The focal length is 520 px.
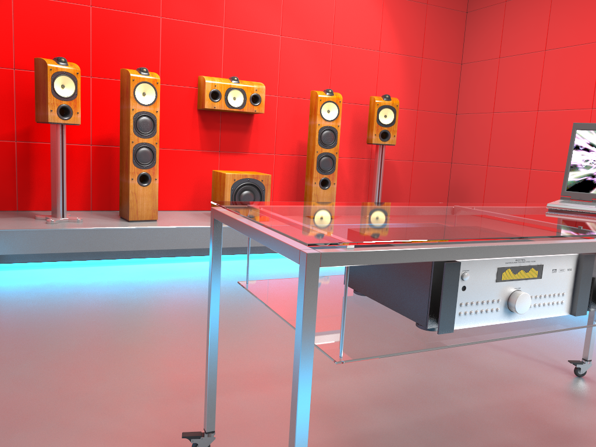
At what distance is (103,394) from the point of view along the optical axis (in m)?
1.69

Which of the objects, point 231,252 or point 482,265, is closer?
point 482,265

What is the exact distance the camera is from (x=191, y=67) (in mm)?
4113

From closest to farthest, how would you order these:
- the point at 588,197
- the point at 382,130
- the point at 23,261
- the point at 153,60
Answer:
the point at 588,197
the point at 23,261
the point at 153,60
the point at 382,130

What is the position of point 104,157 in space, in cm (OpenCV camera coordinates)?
(-148, -50, 394)

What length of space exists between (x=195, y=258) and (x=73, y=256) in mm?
804

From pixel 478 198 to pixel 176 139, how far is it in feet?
9.58

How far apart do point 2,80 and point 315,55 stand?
246cm

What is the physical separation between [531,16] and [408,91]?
3.97 ft

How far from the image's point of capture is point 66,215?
11.3 feet

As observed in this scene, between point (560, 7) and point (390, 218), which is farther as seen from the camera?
point (560, 7)

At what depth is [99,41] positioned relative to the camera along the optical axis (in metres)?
3.80

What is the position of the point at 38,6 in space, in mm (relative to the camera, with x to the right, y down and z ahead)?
(-1814, -1517, 3602)

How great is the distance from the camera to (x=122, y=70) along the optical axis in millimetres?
3536

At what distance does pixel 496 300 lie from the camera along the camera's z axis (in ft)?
3.51

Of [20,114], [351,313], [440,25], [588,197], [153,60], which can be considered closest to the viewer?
[351,313]

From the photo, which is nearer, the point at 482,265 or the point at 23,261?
the point at 482,265

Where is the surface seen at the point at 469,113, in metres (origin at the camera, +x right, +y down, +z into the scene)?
(1.71, -1.10, 5.15)

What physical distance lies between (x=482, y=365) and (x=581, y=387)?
36cm

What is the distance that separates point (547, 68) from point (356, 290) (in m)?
3.92

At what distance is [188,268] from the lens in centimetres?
341

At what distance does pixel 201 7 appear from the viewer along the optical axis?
4.07 m

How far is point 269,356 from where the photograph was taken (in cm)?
207
